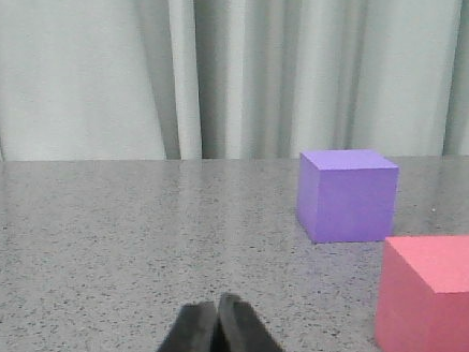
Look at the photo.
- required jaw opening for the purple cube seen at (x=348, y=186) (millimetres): 81
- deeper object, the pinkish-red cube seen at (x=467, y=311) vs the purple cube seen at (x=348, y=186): purple cube
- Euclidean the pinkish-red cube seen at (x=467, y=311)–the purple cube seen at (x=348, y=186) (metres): 0.185
